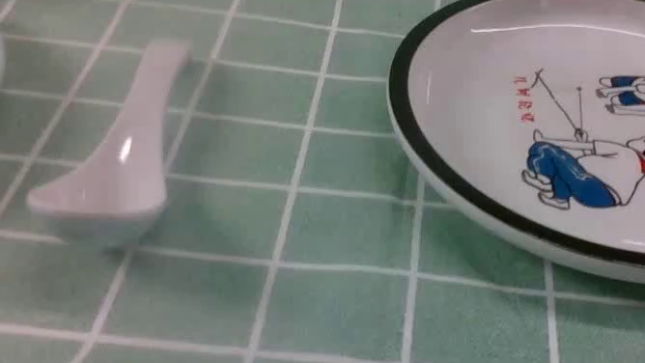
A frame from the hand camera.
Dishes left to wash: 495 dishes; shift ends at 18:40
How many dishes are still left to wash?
495 dishes
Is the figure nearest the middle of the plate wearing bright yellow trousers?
No, that figure's trousers are blue.
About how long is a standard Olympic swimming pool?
50 metres
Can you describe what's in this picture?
A white spoon and a dark-rimmed white plate decorated with cartoon figures sit on a green surface with a grid of white lines.
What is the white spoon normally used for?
It is normally used for eating soup or other liquid food.
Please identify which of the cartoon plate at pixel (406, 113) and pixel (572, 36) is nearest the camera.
the cartoon plate at pixel (406, 113)
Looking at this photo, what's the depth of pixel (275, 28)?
17.0 inches
